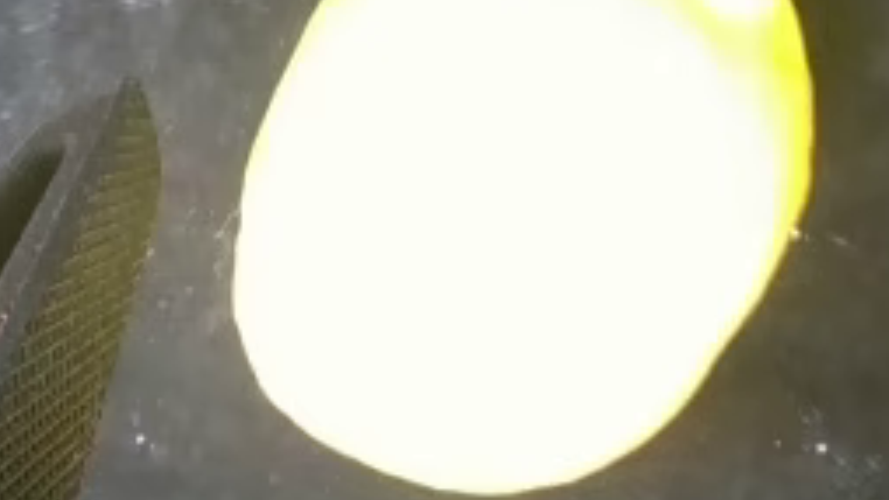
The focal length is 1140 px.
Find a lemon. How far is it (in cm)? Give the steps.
Pixel: (523, 173)
Edge pixels: (273, 93), (778, 261)
Size in pixels = √((778 − 273)² + (261 − 93)²) = 532 px
Actual size ≈ 5.6 cm
Depth = focal length × actual size ÷ size in pixels = 1140 × 5.6 ÷ 532 = 12.0 cm
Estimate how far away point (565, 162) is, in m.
0.111
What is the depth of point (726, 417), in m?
0.198
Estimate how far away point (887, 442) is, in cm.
19.7
